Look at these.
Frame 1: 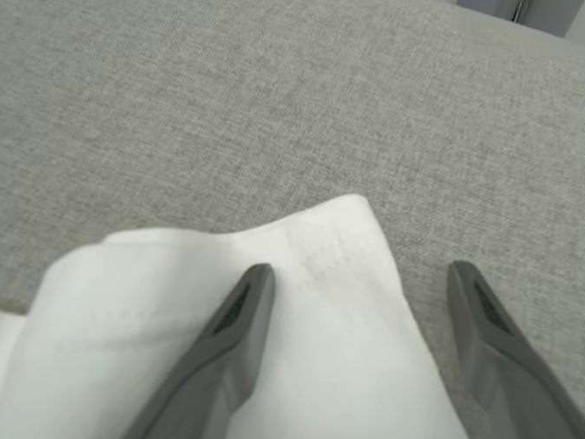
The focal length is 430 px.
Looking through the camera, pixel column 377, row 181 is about 13.5 cm away.
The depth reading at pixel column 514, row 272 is 12.0 cm.
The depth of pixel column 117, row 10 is 17.7 cm.
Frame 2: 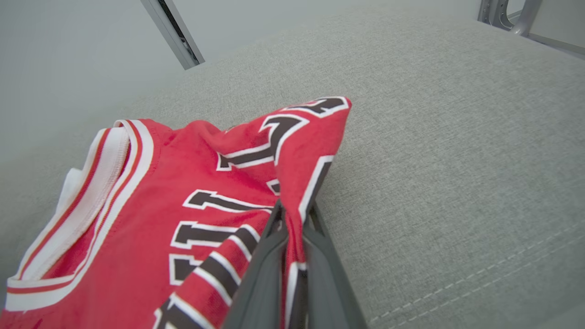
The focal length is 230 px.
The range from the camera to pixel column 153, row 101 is 31.3 cm.
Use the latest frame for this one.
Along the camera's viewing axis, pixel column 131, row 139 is 16.6 cm out.
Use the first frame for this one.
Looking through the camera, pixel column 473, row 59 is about 15.8 cm away.
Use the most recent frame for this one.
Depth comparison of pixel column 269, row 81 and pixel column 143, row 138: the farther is pixel column 269, row 81.
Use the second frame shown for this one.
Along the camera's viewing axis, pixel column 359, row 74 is 21.7 cm out.
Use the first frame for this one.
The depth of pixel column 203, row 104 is 15.0 cm.
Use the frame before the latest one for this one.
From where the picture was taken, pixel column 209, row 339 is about 8.2 cm away.
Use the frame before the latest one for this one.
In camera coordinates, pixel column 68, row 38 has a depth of 16.9 cm.
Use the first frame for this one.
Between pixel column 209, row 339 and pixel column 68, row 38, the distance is 14.2 cm.
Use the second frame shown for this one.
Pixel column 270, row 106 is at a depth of 22.1 cm.
